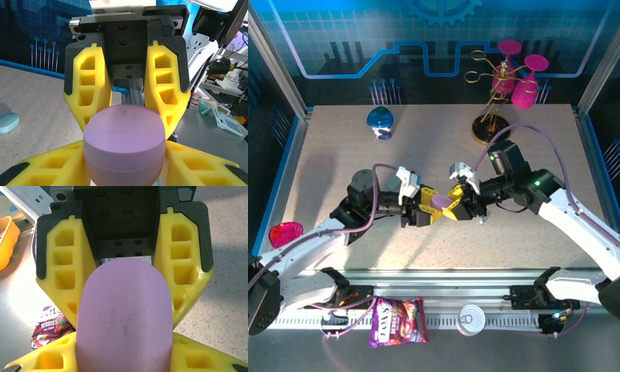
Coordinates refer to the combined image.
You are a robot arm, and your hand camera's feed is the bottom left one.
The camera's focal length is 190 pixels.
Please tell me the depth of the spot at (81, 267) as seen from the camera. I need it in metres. 0.100 metres from the camera.
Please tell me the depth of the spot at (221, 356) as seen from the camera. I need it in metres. 0.067 metres from the camera.
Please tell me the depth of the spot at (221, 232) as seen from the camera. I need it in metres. 0.435 metres from the camera.
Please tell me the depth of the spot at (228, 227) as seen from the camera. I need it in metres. 0.435 metres from the camera.
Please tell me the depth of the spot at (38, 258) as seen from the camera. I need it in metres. 0.102 metres from the camera.
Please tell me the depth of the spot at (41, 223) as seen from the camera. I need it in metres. 0.108 metres from the camera.
